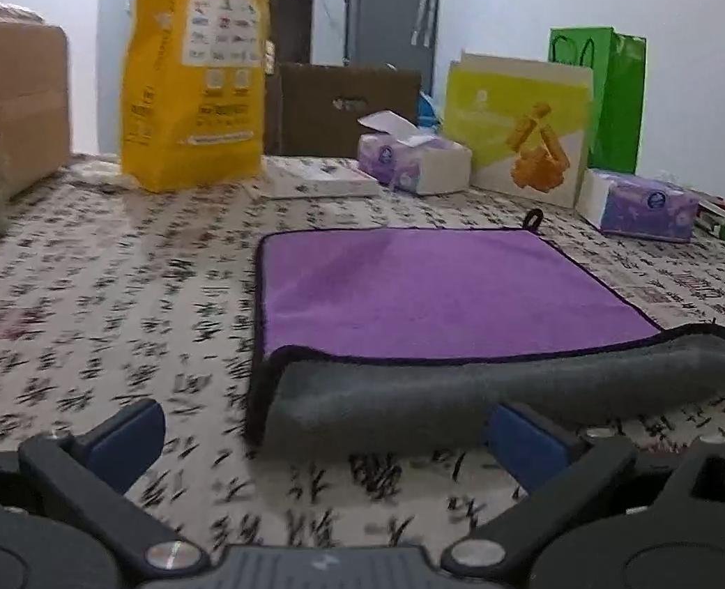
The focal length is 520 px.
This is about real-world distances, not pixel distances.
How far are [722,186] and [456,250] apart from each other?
2.589ft

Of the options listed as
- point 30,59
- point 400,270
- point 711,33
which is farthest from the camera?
point 711,33

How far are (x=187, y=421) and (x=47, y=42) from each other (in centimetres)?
63.2

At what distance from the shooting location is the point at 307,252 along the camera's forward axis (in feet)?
1.387

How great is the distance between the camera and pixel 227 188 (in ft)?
2.060

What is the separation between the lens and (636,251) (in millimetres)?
519

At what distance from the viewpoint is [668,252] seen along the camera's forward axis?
20.76 inches

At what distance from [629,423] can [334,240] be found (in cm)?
29.0

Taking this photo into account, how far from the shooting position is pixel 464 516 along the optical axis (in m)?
0.187

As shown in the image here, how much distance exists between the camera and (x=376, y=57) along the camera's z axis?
9.992 feet

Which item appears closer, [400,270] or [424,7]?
[400,270]

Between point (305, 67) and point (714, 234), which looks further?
point (305, 67)

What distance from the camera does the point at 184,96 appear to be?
558 millimetres

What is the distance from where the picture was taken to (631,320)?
346 millimetres

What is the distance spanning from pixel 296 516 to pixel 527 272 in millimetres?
306

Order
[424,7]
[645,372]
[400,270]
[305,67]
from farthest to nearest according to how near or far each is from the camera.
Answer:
[424,7] → [305,67] → [400,270] → [645,372]

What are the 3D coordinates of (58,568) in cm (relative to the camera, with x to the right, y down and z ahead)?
(-3.7, 3.4, 5.0)

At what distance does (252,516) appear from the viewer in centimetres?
17.9

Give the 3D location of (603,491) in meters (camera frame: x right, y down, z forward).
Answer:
(0.041, 0.033, 0.077)

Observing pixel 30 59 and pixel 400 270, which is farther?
pixel 30 59

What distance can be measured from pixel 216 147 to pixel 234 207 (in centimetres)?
12.3

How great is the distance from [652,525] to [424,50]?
338.3 cm

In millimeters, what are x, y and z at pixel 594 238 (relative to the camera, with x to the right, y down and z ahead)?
(264, -62, 548)
